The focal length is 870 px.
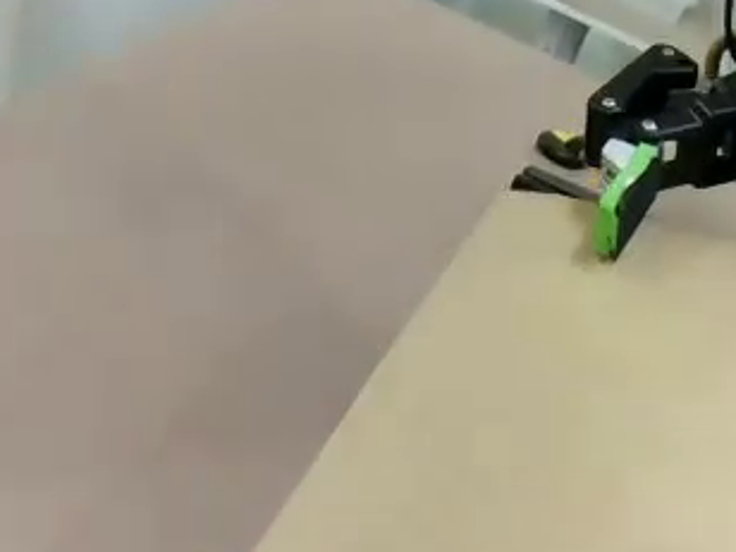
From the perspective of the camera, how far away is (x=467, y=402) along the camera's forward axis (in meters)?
0.223

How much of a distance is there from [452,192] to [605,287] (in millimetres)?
231

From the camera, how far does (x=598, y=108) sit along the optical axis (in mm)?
298

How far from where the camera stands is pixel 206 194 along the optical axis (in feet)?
1.382

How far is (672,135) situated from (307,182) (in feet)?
0.716

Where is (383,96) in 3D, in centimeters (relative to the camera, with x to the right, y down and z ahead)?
(0.9, -11.9, 56.8)

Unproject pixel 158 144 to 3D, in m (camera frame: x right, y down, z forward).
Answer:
(-0.110, -0.070, 0.447)

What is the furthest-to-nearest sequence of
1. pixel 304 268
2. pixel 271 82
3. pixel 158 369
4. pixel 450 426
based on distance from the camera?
pixel 271 82
pixel 304 268
pixel 158 369
pixel 450 426

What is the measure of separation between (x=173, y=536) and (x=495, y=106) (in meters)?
0.429

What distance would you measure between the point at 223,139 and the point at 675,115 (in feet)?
0.839

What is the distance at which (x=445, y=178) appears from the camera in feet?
1.655

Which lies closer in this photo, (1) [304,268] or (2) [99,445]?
(2) [99,445]

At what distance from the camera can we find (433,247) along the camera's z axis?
44.3 cm

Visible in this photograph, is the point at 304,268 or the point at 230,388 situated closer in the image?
the point at 230,388

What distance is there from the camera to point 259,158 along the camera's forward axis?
461 mm

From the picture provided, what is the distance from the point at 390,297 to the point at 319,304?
0.037 m

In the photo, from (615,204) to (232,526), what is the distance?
0.164 m

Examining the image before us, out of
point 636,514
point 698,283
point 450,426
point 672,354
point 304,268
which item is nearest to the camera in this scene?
point 636,514

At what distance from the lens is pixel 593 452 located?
0.685 ft

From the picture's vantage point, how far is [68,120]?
442 millimetres

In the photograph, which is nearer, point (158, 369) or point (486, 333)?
point (486, 333)

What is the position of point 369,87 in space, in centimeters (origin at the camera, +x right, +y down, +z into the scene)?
(0.0, -12.7, 57.4)

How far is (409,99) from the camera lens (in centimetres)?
57.7
